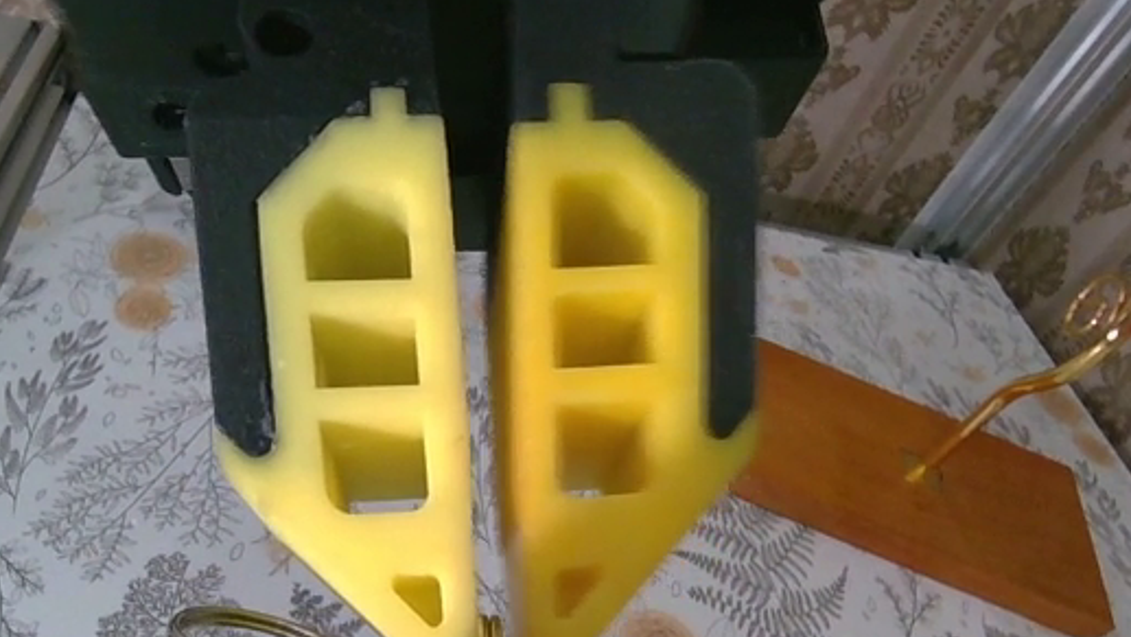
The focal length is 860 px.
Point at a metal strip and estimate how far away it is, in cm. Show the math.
Pixel: (1099, 47)
Edges: (1030, 72), (1092, 121)
Size in the image = √((1092 - 1030)² + (121 - 72)²) = 79 px
Physical size ≈ 5.9 cm
Depth = focal length × physical size / size in the image = 860 × 5.9 / 79 = 64.2 cm
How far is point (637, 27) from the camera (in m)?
0.090
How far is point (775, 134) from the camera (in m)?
0.129
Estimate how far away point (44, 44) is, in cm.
55.9
